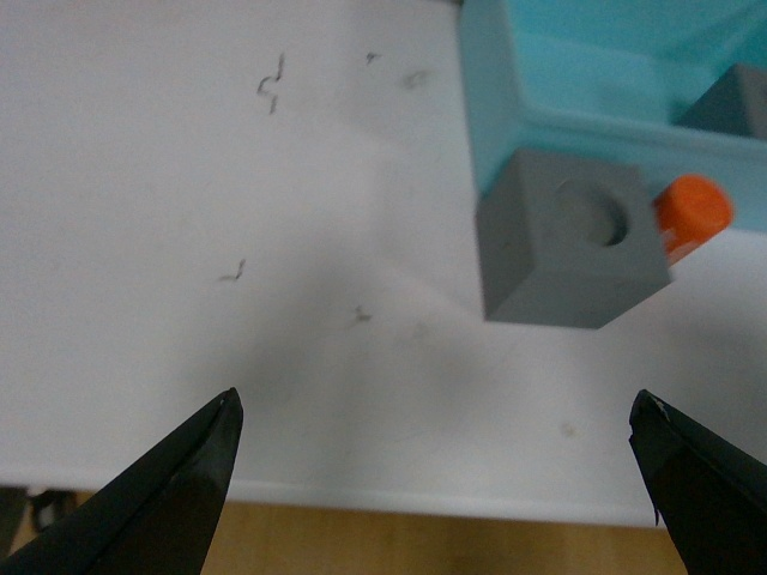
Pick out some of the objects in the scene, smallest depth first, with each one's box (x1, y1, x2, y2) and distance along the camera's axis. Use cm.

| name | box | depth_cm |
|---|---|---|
| gray block with hole | [476, 149, 670, 328] | 28.1 |
| orange cylinder | [653, 174, 735, 265] | 31.6 |

